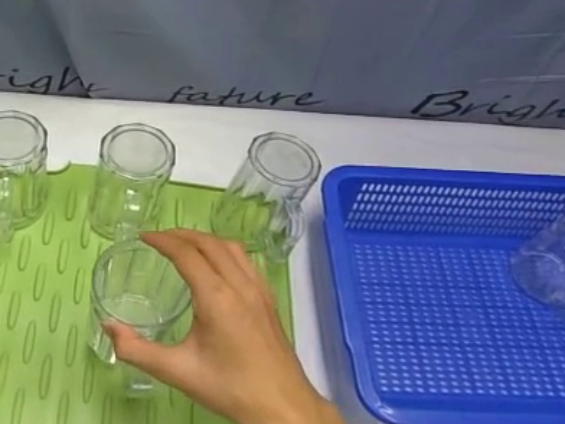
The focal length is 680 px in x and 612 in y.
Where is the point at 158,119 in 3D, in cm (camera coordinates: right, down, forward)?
(-15.9, -13.0, 87.3)

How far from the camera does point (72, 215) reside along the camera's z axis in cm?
74.1

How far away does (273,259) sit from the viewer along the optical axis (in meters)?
0.75

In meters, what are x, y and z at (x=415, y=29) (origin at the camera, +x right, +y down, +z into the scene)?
(0.143, -0.216, 0.744)

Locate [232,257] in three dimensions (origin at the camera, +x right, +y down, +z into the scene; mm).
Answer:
(-37, 36, 511)

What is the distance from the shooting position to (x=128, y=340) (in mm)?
494

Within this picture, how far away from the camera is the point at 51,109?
0.79 metres

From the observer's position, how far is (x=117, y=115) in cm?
83.8

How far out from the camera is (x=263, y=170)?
2.236 feet

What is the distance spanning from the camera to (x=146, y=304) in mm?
669

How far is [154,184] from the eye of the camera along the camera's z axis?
70.0cm

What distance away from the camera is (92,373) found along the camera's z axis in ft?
2.21
